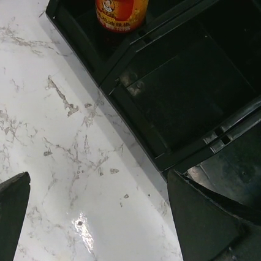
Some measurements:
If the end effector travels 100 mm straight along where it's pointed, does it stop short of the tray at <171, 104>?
Yes
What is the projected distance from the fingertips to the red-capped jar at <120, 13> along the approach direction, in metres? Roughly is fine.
0.18 m
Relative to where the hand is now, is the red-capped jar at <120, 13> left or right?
Right
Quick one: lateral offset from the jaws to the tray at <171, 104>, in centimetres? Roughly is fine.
Right by 9 cm
